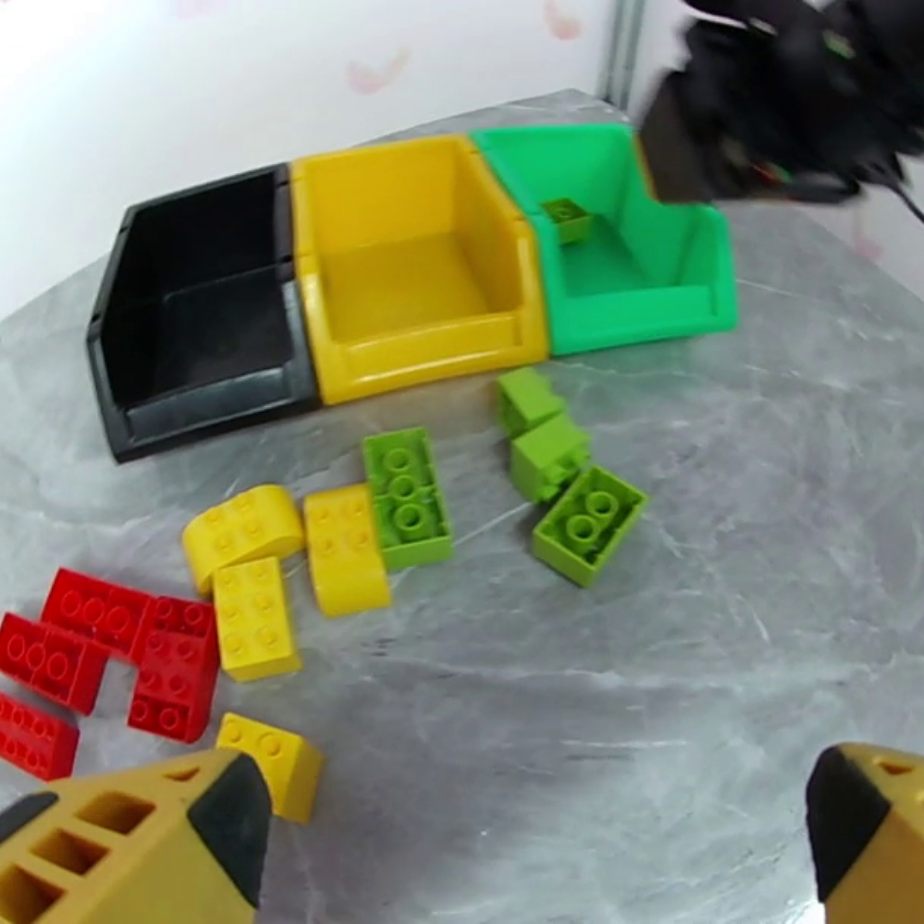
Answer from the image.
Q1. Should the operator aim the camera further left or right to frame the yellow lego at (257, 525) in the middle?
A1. left

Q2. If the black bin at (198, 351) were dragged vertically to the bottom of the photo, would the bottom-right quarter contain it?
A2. no

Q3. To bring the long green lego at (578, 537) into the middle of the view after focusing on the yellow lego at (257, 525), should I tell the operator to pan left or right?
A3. right

